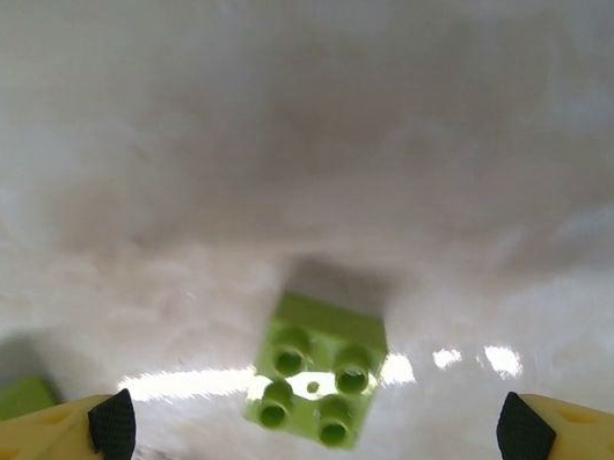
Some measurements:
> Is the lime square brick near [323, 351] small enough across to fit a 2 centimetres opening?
no
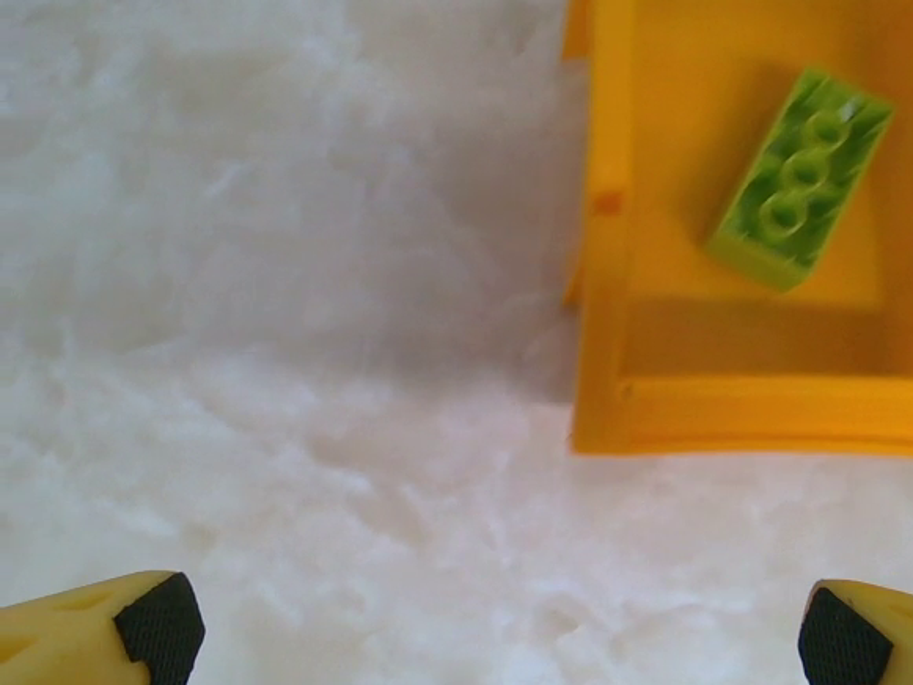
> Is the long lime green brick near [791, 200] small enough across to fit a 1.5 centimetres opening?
no
